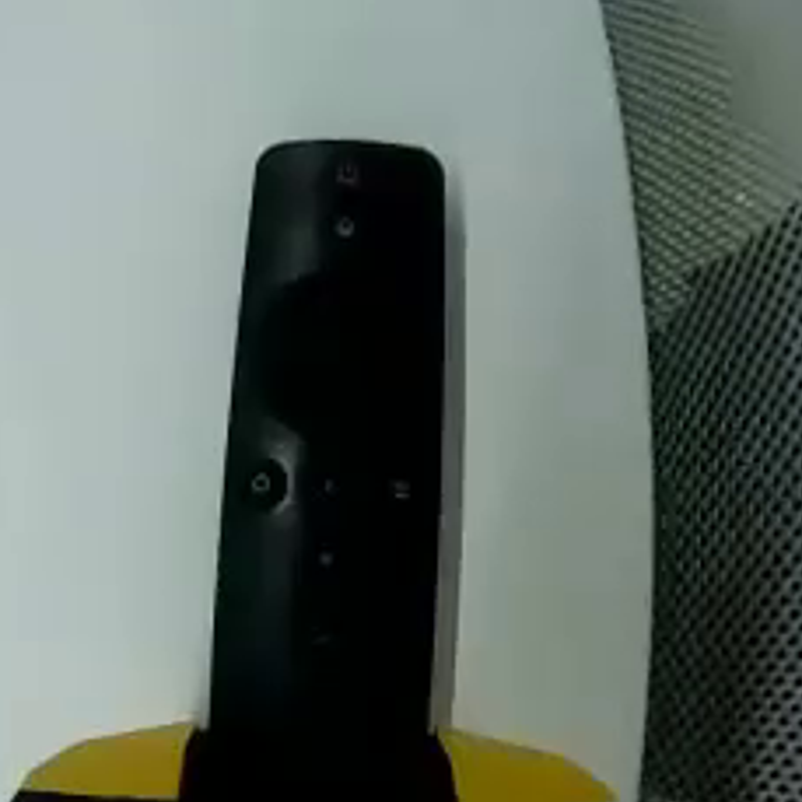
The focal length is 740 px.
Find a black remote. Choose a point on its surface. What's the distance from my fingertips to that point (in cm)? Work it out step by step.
Where the fingertips would meet: at (306, 646), depth ≈ 12.4 cm
Black remote: at (327, 593), depth ≈ 11.0 cm
Forward = object depth - fingertip depth = 11.0 - 12.4 = -1.4 cm
Right of the fingertips ≈ 0.4 cm
Down from the fingertips ≈ -1.5 cm
Distance = √(forward² + right² + down²) = √((-1.4)² + 0.4² + (-1.5)²) = 2.1 cm
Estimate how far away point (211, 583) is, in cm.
13.5
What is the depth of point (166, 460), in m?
0.141
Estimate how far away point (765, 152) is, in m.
0.141
